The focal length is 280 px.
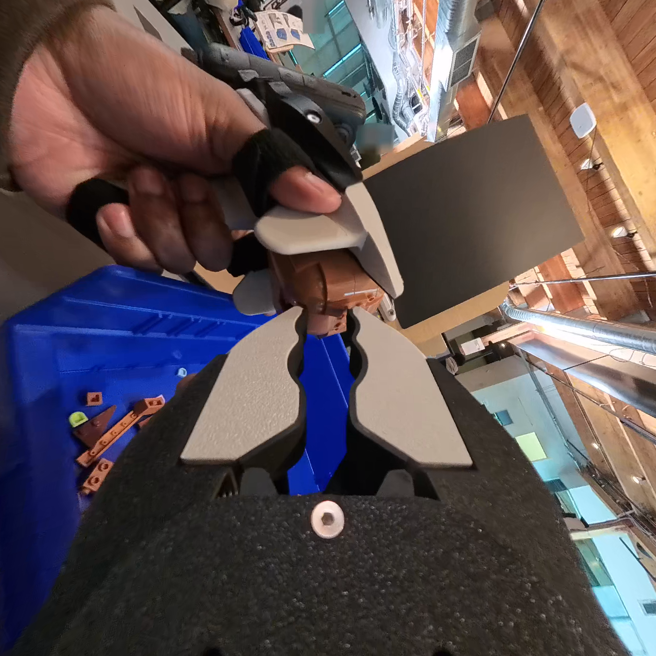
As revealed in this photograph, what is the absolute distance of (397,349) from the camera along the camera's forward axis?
0.099 m

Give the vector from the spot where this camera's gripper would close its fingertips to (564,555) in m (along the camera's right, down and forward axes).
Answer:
(0.043, 0.050, -0.095)

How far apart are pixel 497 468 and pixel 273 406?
0.185 ft

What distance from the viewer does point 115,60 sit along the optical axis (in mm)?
100

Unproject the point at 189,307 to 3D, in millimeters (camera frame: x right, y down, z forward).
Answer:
(-87, -13, 172)

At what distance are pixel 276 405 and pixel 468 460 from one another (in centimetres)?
4.9

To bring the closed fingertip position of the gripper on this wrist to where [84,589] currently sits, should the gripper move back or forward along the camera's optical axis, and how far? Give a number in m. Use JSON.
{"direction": "back", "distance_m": 0.100}

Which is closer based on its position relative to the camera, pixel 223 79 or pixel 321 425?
pixel 223 79

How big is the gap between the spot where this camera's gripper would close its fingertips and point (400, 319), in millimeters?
398

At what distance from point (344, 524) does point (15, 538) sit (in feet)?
0.469

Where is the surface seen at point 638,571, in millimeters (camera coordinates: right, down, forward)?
(5240, 4114, 4651)

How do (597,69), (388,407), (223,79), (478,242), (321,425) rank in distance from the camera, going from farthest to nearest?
1. (597,69)
2. (478,242)
3. (321,425)
4. (223,79)
5. (388,407)

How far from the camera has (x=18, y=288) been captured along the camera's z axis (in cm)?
17.4

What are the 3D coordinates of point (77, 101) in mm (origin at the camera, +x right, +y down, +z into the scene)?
(-97, -87, 106)

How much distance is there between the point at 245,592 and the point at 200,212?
0.477 ft

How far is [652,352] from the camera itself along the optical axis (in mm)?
2495

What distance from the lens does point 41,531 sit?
105 mm

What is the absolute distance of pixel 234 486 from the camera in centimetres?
6.4

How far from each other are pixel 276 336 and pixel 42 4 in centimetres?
13.5

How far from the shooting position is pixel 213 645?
0.121 ft

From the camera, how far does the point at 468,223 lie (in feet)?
1.691

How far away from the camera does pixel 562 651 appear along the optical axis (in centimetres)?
3.7

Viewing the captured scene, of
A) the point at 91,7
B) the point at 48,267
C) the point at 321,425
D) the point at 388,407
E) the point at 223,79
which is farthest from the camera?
the point at 321,425

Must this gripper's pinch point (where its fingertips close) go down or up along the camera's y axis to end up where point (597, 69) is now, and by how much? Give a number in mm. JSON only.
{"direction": "up", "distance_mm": 2280}

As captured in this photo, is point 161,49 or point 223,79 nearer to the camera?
point 161,49

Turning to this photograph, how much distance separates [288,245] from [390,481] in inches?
3.62

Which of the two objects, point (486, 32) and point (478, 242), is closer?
point (478, 242)
